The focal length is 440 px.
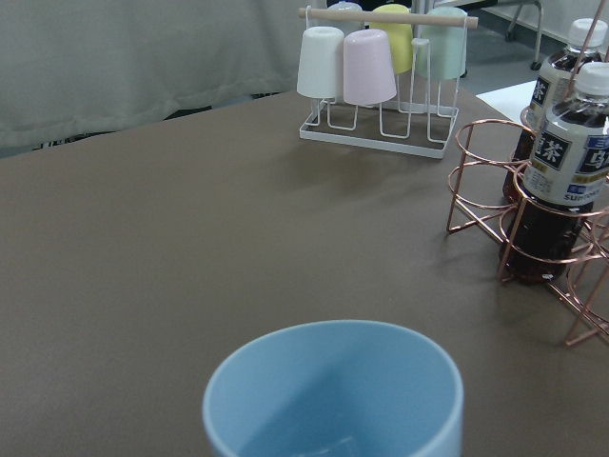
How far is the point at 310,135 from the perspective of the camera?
27.61 inches

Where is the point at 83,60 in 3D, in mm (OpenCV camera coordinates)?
(-601, -462, 1196)

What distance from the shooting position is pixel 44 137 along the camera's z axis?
1.272 m

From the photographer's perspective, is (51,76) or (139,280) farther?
(51,76)

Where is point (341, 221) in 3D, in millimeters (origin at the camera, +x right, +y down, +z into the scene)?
(46, -12, 557)

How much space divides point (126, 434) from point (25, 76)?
1.149 meters

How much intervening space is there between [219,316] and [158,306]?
0.237 ft

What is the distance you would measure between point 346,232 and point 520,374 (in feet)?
0.789

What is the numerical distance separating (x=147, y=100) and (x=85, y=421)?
1.107 meters

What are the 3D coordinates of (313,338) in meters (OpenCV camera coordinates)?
(0.003, 0.043, 0.178)

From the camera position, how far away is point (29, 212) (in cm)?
62.5

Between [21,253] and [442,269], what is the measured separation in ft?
1.705

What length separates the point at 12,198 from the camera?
654 mm

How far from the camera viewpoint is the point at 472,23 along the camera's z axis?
573 millimetres

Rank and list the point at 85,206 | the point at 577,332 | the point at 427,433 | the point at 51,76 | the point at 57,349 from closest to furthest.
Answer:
the point at 427,433
the point at 577,332
the point at 57,349
the point at 85,206
the point at 51,76

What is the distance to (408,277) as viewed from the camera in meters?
0.481

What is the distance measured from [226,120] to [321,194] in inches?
10.90

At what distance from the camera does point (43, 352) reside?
0.449 meters

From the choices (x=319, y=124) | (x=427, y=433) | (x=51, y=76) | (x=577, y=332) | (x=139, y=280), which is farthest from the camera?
(x=51, y=76)

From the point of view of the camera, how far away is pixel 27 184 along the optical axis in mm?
681

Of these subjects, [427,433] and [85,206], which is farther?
[85,206]

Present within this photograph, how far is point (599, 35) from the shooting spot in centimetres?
41.5

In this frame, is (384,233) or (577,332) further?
(384,233)
